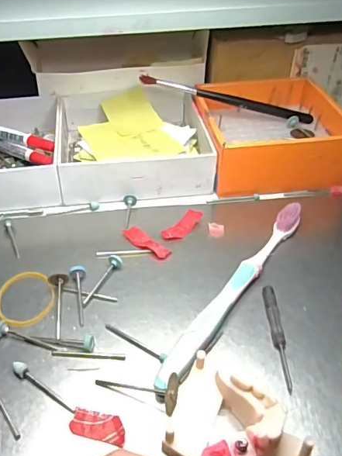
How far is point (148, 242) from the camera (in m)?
0.33
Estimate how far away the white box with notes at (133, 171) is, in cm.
42.3
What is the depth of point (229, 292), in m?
0.29
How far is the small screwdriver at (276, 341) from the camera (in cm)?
27.0
